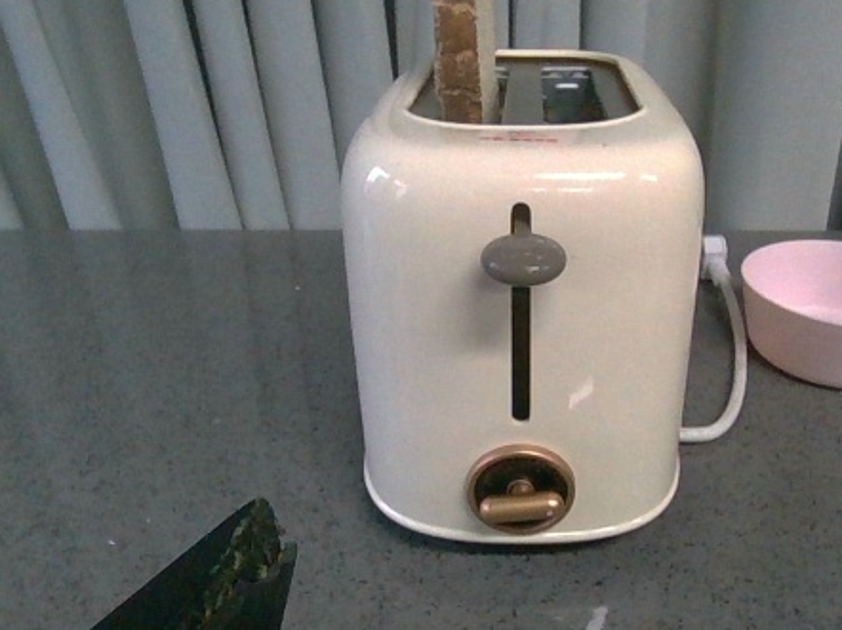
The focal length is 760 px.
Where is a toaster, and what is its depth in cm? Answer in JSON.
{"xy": [522, 248], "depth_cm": 21.5}
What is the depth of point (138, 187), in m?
0.631
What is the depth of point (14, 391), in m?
0.417
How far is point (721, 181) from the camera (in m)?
0.625
